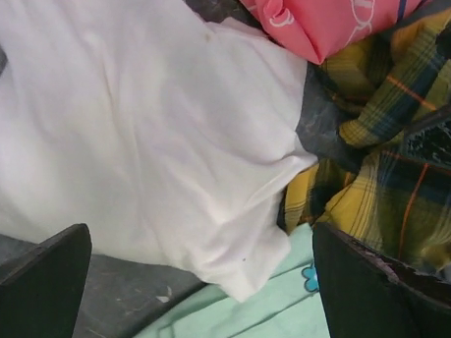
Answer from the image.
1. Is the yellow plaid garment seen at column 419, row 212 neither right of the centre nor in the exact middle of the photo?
No
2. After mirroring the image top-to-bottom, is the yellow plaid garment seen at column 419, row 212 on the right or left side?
Right
